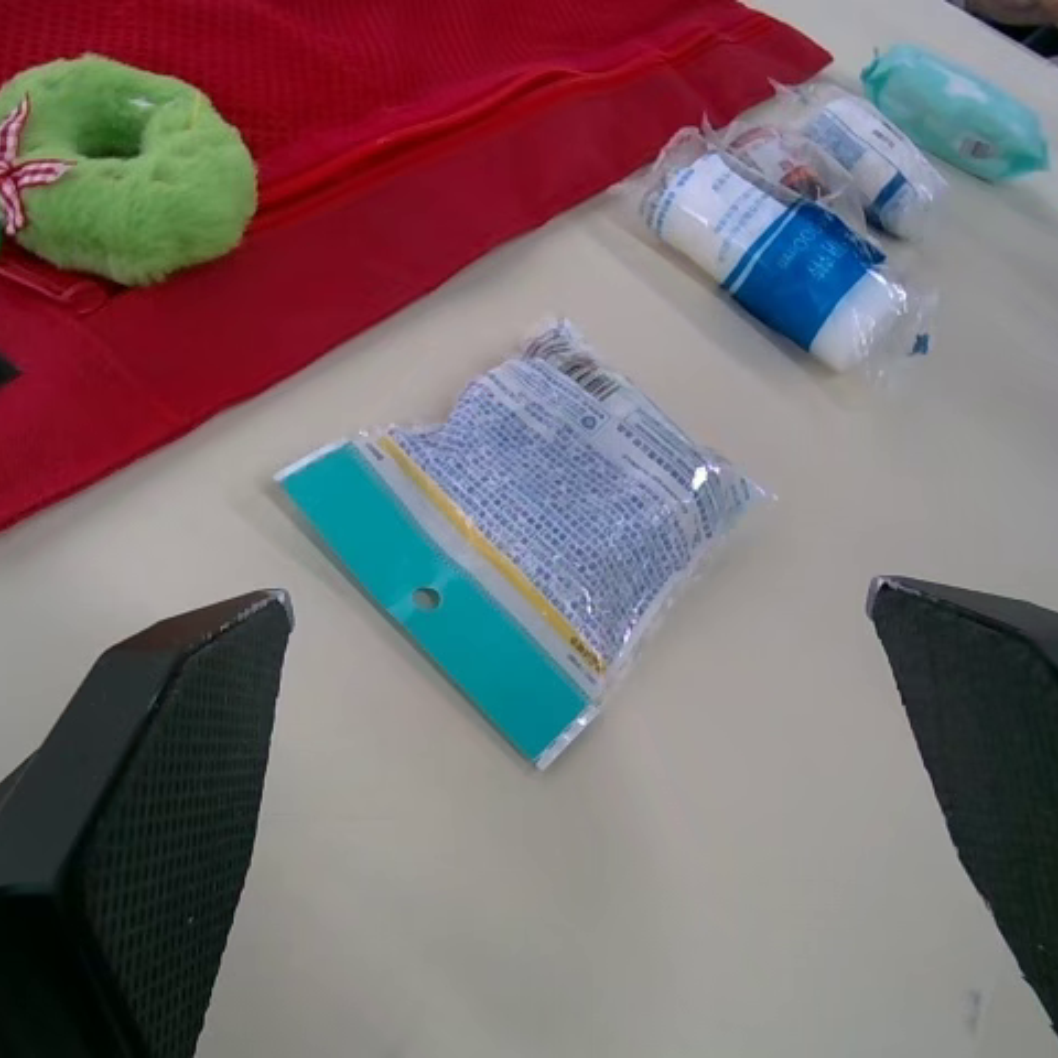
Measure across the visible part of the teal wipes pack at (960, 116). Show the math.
Real size ≈ 10.1 cm
Edges: (871, 66), (1047, 166)
Size in the image = √((1047 − 871)² + (166 − 66)²) = 202 px
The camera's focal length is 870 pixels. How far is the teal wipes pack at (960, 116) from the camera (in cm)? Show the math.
Distance = focal length × real size / size in the image = 870 × 10.1 / 202 = 43.5 cm
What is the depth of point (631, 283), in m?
0.26
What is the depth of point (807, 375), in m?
0.26
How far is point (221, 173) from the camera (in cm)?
19.4
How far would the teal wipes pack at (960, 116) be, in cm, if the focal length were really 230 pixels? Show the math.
Distance = focal length × real size / size in the image = 230 × 10.1 / 202 = 11.5 cm
